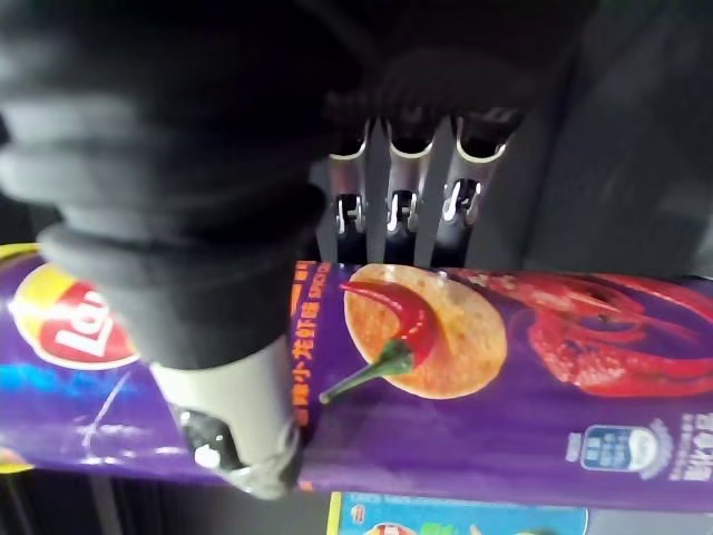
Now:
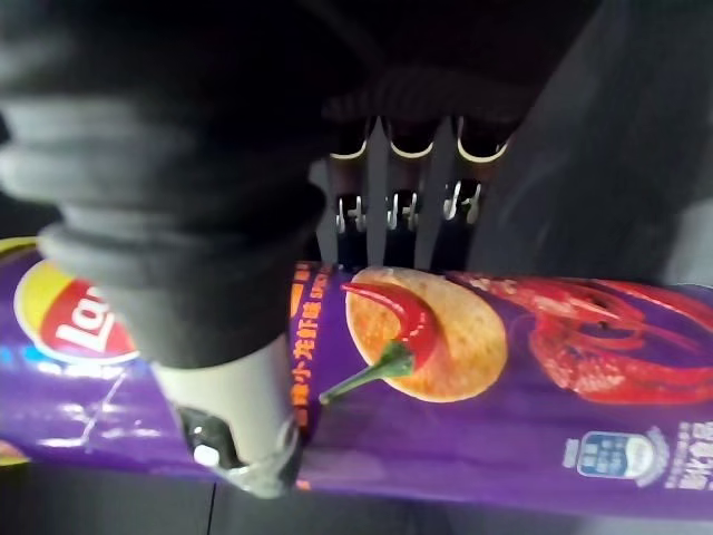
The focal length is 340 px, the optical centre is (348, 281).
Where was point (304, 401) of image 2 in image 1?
moved
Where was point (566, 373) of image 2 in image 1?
moved
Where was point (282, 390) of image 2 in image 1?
on the gripper
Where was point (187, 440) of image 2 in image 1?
on the gripper
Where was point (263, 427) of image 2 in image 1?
on the gripper
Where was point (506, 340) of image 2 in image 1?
moved
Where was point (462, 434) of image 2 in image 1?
moved
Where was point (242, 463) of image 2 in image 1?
on the gripper
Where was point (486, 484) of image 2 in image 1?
moved
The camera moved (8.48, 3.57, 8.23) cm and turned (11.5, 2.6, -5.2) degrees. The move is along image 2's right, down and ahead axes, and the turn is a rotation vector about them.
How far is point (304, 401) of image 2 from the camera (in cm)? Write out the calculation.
Same point in image 1: it moved, so can't triangulate
Depth ≈ 8.6 cm
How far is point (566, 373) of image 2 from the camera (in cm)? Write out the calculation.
Same point in image 1: it moved, so can't triangulate
Depth ≈ 8.6 cm
